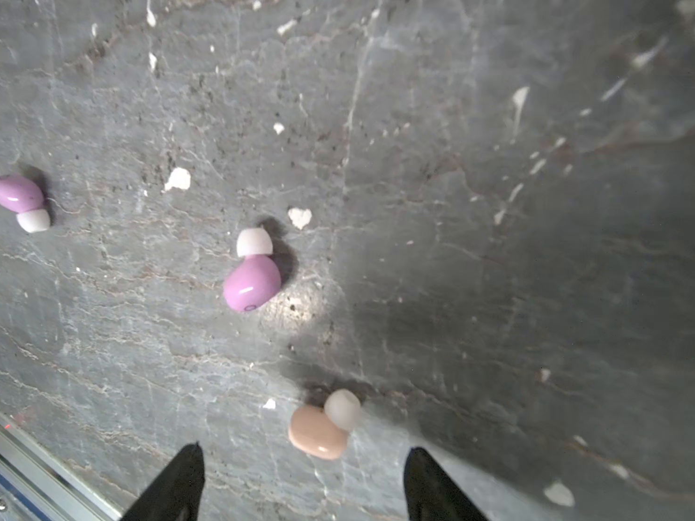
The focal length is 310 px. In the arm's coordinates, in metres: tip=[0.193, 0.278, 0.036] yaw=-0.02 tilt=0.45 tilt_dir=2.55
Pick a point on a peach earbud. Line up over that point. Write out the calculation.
Peach earbud: pixel (316, 436)
Where the gripper would land: (330, 421)
Error right in the picture ≈ -0.005 m
Error up in the picture ≈ -0.005 m
Picture right, in the arm's axes = (cos(yaw), sin(yaw)) = (cos(-0.02), sin(-0.02)) = (1.000, -0.020)
Picture up, in the arm's axes = (-sin(yaw), cos(yaw)) = (0.020, 1.000)
Move = error right × picture right + error up × picture up = -0.005 × (1.000, -0.020) + (-0.005) × (0.020, 1.000) = (-0.005, -0.005) m
New position = tip + move = (0.193, 0.278) + (-0.005, -0.005) = (0.188, 0.273) m
Length of the move = √((-0.005)² + (-0.005)²) = 0.007 m
Lined up already (within 0.02 m)? 0.007 < 0.02, so yes
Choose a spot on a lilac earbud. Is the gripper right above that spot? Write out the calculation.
Lilac earbud: pixel (251, 282)
Where the gripper would land: (330, 421)
Error right in the picture ≈ -0.025 m
Error up in the picture ≈ 0.048 m
Picture right, in the arm's axes = (cos(yaw), sin(yaw)) = (cos(-0.02), sin(-0.02)) = (1.000, -0.020)
Picture up, in the arm's axes = (-sin(yaw), cos(yaw)) = (0.020, 1.000)
Move = error right × picture right + error up × picture up = -0.025 × (1.000, -0.020) + 0.048 × (0.020, 1.000) = (-0.024, 0.049) m
New position = tip + move = (0.193, 0.278) + (-0.024, 0.049) = (0.169, 0.327) m
Length of the move = √((-0.024)² + 0.049²) = 0.055 m
Lined up (within 0.02 m)? 0.055 ≥ 0.02, so no
